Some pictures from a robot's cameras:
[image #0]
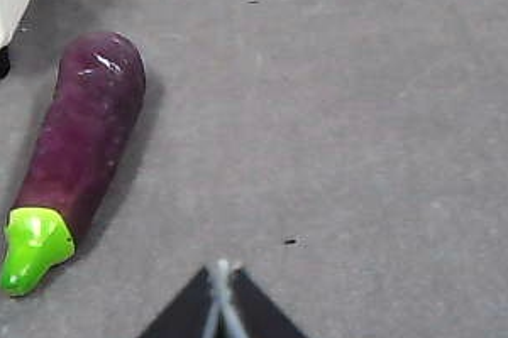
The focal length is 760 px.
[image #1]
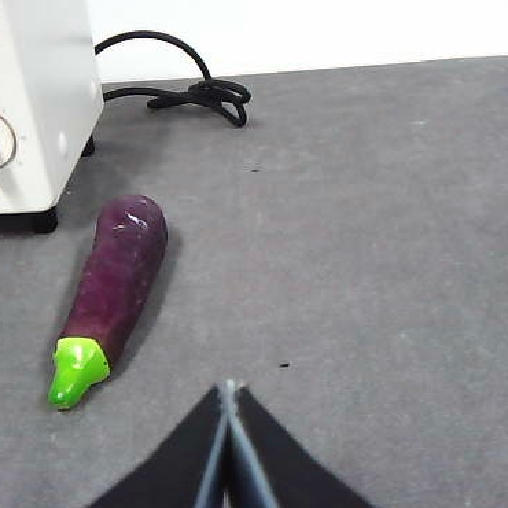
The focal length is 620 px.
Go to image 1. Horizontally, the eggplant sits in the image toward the left.
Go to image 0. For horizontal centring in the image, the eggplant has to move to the right.
